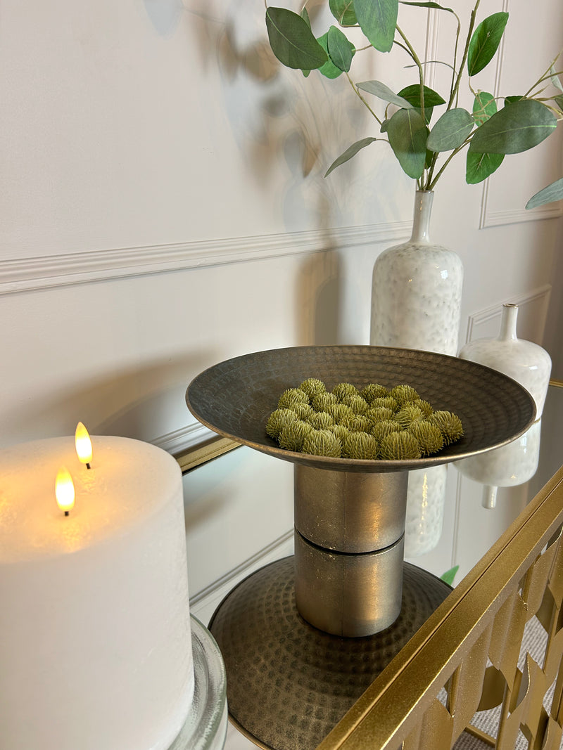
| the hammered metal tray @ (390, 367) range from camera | 76 centimeters |
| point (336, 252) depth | 96 centimeters |
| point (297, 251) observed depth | 89 centimeters |
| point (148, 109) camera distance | 71 centimeters |
